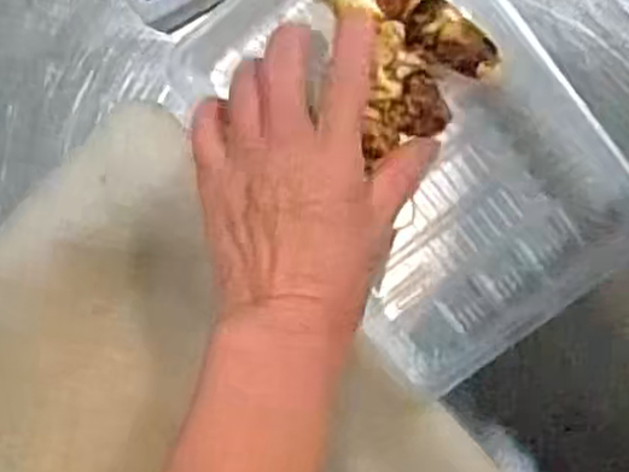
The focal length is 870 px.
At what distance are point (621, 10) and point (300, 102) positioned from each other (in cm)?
17.4

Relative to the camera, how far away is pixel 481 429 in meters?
0.425

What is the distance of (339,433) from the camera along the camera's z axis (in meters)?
0.431

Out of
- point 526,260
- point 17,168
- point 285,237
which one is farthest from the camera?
point 17,168

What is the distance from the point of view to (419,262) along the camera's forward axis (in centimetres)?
43.0

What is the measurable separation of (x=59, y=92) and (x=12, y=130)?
1.34 inches

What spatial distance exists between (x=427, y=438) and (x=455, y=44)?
191 millimetres

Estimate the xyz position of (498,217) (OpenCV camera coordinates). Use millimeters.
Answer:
(91, -9, 426)

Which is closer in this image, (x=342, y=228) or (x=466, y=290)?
(x=342, y=228)

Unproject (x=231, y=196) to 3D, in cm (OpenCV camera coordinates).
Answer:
(-3.4, -1.6, 36.7)

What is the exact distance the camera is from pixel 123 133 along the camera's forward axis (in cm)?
45.1

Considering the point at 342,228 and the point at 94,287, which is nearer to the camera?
the point at 342,228

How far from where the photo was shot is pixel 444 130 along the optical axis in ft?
1.404

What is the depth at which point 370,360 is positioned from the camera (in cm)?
42.9

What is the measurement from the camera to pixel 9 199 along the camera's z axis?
0.467 metres

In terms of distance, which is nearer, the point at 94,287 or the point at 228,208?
the point at 228,208

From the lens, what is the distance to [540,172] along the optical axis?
422 mm

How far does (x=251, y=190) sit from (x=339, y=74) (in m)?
0.060

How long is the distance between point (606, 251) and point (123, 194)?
242 mm

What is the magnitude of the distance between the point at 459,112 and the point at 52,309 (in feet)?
0.758

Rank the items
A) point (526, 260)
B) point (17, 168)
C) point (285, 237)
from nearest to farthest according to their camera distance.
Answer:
point (285, 237) → point (526, 260) → point (17, 168)

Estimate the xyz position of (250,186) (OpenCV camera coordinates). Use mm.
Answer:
(-26, -20, 364)

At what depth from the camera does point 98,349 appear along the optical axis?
448 mm
